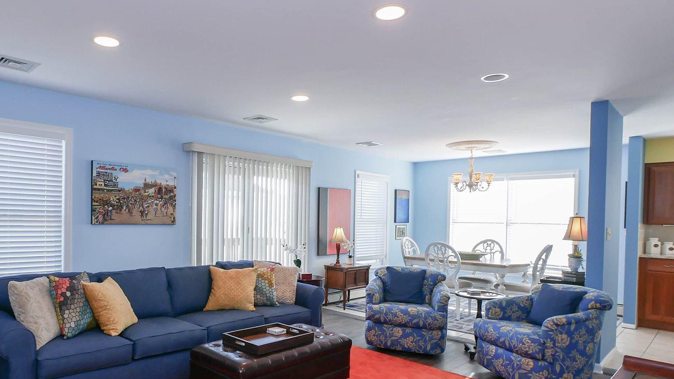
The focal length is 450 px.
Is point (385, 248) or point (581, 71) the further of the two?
point (385, 248)

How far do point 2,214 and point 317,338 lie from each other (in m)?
2.94

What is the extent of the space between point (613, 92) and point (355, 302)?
4.45m

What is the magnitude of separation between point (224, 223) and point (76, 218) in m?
1.77

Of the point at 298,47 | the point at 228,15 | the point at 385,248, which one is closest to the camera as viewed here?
the point at 228,15

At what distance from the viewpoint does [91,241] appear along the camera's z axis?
4205 millimetres

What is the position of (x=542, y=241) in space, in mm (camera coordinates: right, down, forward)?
(3344, 904, 8082)

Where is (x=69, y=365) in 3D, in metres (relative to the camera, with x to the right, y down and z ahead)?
(-1.80, 1.18, 2.74)

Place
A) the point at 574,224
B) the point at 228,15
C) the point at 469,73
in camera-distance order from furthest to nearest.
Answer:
1. the point at 574,224
2. the point at 469,73
3. the point at 228,15

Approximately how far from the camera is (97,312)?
322 centimetres

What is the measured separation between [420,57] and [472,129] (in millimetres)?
2950

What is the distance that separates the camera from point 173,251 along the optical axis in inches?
194

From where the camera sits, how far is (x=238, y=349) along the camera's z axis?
119 inches

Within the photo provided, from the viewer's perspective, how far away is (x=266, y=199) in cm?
609

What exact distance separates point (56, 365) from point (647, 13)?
4.10m

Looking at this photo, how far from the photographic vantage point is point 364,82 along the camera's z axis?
3.97 m

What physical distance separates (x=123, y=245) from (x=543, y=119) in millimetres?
4896

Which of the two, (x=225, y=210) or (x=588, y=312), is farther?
(x=225, y=210)

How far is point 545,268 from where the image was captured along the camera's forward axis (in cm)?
659

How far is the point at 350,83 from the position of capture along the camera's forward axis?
3995 mm

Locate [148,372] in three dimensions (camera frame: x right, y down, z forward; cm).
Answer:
(-144, 139, 320)

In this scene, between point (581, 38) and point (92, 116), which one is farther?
point (92, 116)

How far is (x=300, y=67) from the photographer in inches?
140
